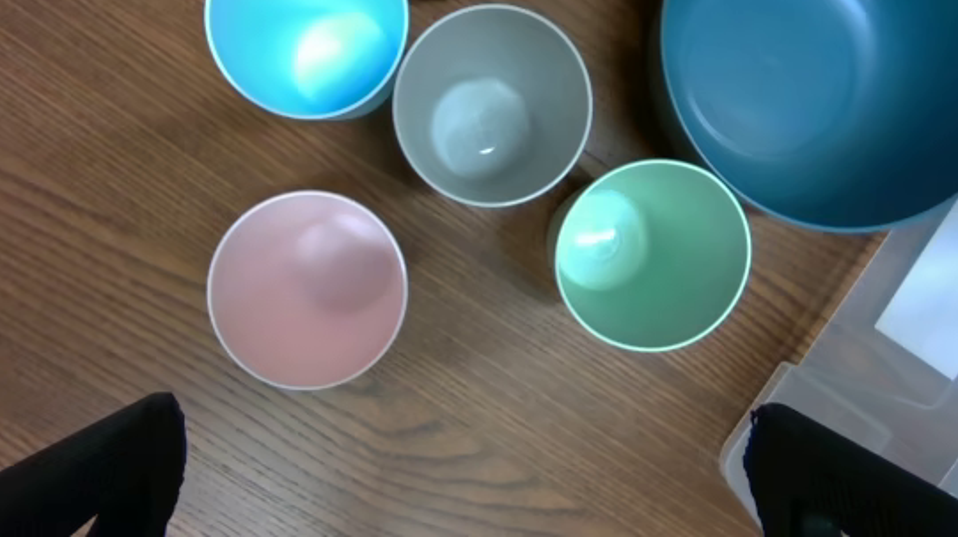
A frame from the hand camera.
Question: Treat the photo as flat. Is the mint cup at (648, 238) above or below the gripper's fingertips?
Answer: In the photo, the mint cup at (648, 238) is above the gripper's fingertips.

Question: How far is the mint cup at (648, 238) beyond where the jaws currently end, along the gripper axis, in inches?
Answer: 7.9 inches or so.

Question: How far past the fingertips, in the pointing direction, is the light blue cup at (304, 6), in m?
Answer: Around 0.225 meters to go.

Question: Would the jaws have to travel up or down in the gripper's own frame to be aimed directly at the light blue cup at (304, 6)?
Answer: Move the gripper up.

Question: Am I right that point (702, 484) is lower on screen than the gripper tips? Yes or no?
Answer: Yes.

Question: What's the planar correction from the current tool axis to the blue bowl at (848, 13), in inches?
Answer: It's 8.0 inches right and 1.5 inches up.

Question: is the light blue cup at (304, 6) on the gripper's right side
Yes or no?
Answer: No

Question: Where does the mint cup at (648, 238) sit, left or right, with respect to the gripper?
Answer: Going by the photo, right.

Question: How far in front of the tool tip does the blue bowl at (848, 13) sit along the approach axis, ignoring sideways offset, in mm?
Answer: About 254 millimeters along the axis.

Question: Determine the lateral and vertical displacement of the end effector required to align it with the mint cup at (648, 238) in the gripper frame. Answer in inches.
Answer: It's 3.7 inches right and 2.8 inches down in the gripper's frame.

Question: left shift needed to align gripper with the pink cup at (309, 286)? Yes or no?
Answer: Yes

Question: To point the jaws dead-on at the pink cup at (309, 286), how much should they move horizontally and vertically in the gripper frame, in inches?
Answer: In the tool frame, pointing the fingers straight at the pink cup at (309, 286) calls for a shift of 3.3 inches left and 3.4 inches down.

